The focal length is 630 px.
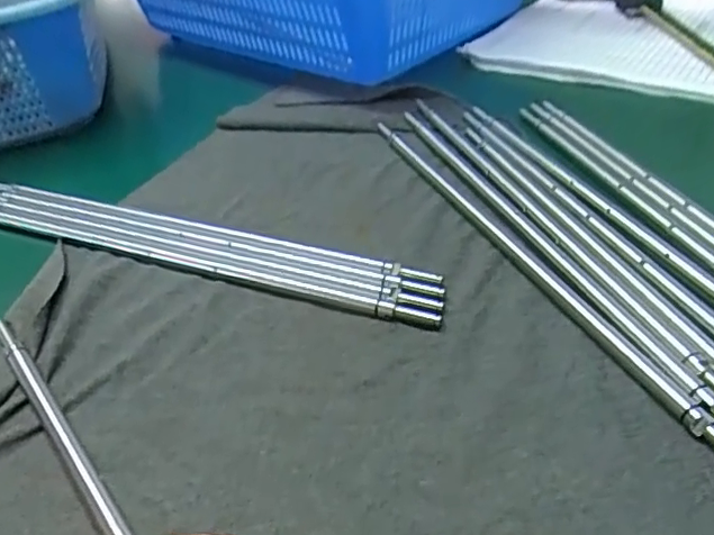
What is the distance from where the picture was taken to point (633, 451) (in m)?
0.200

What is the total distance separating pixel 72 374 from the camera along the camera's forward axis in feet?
0.835

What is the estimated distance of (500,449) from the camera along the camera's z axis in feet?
0.678

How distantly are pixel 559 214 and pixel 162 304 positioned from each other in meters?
0.185

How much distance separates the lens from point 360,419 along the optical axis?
223 mm

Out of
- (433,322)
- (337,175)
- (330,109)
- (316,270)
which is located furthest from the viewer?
(330,109)

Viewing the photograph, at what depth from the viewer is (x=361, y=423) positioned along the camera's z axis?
0.729 ft

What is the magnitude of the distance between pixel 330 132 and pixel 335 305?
165mm

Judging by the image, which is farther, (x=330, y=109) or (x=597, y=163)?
(x=330, y=109)

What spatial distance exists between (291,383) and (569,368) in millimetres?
103

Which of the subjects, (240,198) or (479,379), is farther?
(240,198)

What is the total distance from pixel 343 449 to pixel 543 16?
443 millimetres

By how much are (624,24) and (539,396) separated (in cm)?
38.7

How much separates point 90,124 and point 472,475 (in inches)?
14.76

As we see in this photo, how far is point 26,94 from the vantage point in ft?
1.297

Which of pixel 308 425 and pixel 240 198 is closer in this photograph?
pixel 308 425

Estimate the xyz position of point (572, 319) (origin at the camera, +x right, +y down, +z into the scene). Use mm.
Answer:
(86, 21, 247)

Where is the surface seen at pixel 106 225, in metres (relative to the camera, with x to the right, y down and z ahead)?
(-0.130, -0.022, 0.336)

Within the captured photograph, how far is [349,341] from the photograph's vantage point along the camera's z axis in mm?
254

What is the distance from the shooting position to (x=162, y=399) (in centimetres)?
24.1

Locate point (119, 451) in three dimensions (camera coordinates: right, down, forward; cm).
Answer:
(-8.2, 6.3, 22.3)

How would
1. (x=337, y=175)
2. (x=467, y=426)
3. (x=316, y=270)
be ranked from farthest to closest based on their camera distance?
(x=337, y=175) > (x=316, y=270) > (x=467, y=426)

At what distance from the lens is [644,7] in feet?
1.654
